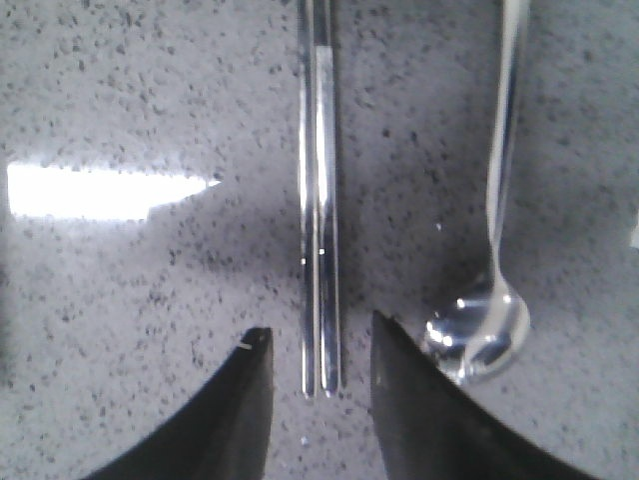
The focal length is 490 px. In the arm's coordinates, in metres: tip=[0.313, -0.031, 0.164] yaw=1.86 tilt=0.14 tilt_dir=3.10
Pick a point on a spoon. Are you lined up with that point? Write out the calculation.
Spoon: at (473, 337)
Where the gripper would land: (320, 287)
Offset right in the picture ≈ 0.054 m
Offset up in the picture ≈ -0.022 m
Picture right, in the arm's axes = (cos(yaw), sin(yaw)) = (cos(1.86), sin(1.86)) = (-0.285, 0.958)
Picture up, in the arm's axes = (-sin(yaw), cos(yaw)) = (-0.958, -0.285)
Move = offset right · picture right + offset up · picture up = 0.054 · (-0.285, 0.958) + (-0.022) · (-0.958, -0.285) = (0.006, 0.058) m
Goal = tip + move = (0.313, -0.031) + (0.006, 0.058) = (0.319, 0.027) m
Length of the move = √(0.006² + 0.058²) = 0.058 m
Lined up (within 0.02 m)? 0.058 ≥ 0.02, so no
